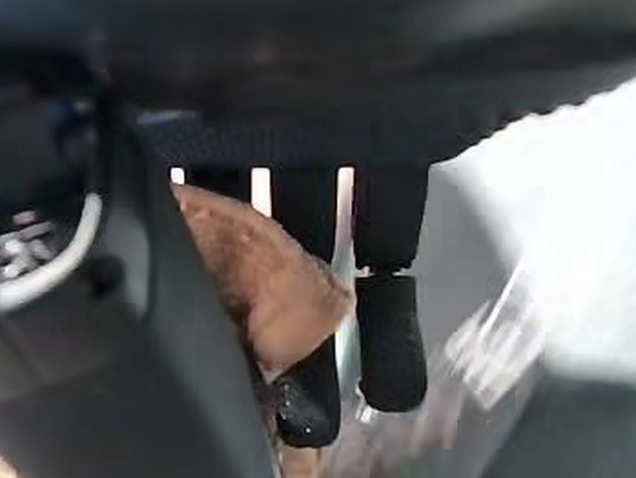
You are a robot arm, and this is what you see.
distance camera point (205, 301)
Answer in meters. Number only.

0.073

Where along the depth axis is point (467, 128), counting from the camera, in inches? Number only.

2.6

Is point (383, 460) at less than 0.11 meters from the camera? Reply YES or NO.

NO

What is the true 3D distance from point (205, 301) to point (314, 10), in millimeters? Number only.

39

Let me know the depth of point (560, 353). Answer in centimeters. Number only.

16.5

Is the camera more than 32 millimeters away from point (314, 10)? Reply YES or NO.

YES

